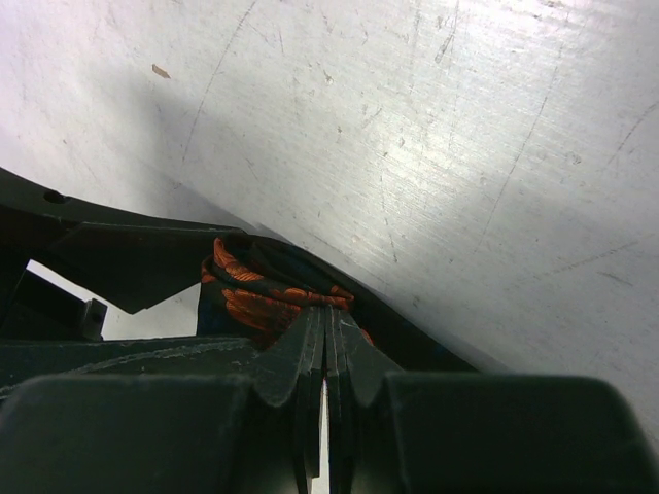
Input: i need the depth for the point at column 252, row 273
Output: 6.3 in.
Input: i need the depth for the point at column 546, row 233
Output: 4.3 in.
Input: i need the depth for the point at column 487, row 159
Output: 4.4 in.
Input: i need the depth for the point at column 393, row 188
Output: 5.2 in.
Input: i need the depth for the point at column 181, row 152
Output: 7.5 in.
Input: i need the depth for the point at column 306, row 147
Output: 5.8 in.
